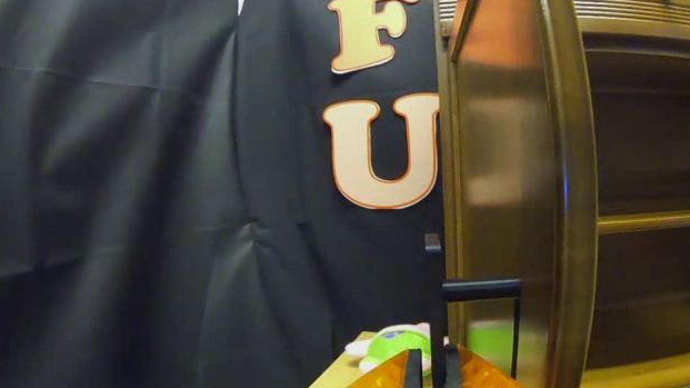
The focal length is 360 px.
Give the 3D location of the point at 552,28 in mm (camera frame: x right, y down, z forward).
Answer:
(80, -77, 111)

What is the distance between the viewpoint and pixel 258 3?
1072 millimetres

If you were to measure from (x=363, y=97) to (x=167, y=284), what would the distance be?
77.4 centimetres

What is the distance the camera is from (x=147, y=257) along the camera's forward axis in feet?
2.51

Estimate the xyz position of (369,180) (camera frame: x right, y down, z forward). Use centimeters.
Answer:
(6.5, -4.1, 96.1)

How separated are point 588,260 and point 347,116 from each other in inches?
35.80

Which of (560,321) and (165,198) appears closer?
(560,321)

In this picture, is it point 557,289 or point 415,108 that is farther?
point 415,108

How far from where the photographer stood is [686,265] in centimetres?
49.4

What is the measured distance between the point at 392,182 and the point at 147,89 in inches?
28.19

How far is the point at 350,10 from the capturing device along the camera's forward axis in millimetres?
956

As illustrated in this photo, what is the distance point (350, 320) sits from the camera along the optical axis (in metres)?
1.07

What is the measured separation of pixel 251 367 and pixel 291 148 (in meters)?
0.76

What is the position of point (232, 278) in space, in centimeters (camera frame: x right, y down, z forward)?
(-33.6, 27.4, 98.1)

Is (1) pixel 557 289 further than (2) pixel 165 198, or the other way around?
(2) pixel 165 198

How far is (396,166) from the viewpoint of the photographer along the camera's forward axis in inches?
36.50

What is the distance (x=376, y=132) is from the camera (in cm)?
94.1

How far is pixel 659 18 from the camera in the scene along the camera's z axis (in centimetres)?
23.6

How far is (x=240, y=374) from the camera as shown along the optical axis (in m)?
0.91

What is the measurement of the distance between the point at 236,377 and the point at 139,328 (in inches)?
13.89
